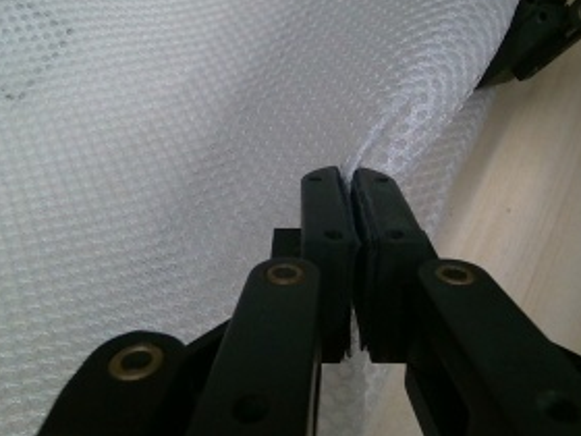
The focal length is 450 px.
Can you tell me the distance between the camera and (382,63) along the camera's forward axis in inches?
4.68

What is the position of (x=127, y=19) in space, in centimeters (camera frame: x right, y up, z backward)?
(-6.1, 7.4, -16.9)

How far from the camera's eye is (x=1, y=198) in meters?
0.147

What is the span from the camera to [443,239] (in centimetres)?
15.5

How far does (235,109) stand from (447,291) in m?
0.108

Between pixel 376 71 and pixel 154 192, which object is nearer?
pixel 376 71

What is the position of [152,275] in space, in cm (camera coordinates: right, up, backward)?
(-4.0, -1.7, -13.5)

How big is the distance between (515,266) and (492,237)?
12mm

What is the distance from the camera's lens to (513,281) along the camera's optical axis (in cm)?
15.2

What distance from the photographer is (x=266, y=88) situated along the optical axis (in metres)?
0.151

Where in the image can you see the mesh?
(183, 113)

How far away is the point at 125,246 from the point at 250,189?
4.2 cm

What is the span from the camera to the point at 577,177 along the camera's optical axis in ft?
0.536

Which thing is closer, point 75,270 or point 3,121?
point 75,270

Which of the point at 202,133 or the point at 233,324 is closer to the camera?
the point at 233,324

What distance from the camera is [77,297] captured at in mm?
133

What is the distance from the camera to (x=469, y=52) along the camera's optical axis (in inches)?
4.43
